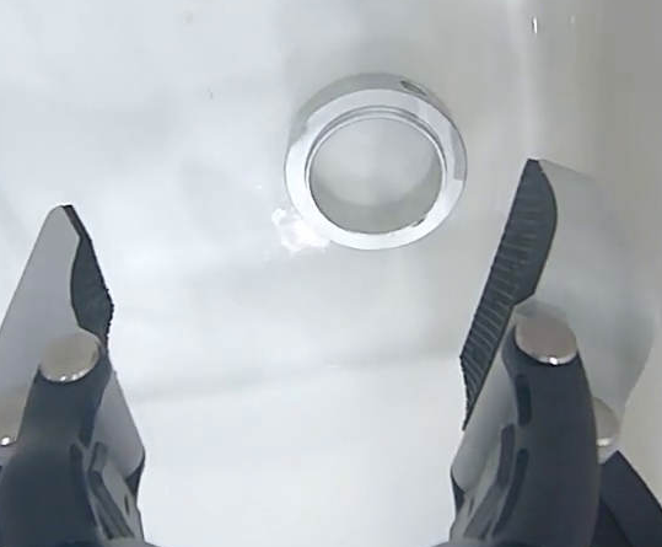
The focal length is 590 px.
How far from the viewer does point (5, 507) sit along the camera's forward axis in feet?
0.236

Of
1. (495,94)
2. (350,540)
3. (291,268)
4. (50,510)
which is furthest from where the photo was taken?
(350,540)

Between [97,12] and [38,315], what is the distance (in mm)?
95

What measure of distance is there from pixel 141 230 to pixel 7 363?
0.107 meters

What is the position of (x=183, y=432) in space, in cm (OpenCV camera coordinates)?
(-5.9, 6.4, 24.7)

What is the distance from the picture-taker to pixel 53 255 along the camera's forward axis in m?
0.105

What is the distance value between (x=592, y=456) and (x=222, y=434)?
0.192 m

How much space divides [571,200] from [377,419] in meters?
0.156

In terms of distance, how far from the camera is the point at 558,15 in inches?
5.47

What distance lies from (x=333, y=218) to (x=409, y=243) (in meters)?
0.026

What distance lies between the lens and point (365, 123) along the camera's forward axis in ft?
0.541

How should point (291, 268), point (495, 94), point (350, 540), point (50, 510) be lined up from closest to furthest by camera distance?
point (50, 510) < point (495, 94) < point (291, 268) < point (350, 540)

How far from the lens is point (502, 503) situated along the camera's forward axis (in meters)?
0.075

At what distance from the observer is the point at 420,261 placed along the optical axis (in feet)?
0.639

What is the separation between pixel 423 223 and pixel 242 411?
11.1cm

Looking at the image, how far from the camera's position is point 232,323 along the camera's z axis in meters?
0.214

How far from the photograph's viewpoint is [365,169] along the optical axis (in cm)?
17.5

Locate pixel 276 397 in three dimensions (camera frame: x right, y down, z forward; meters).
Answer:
(-0.021, 0.048, 0.235)

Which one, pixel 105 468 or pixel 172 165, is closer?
pixel 105 468

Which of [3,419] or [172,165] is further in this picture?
[172,165]

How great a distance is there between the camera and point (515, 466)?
0.077 meters

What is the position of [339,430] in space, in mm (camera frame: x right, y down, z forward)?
(3, 63, 244)
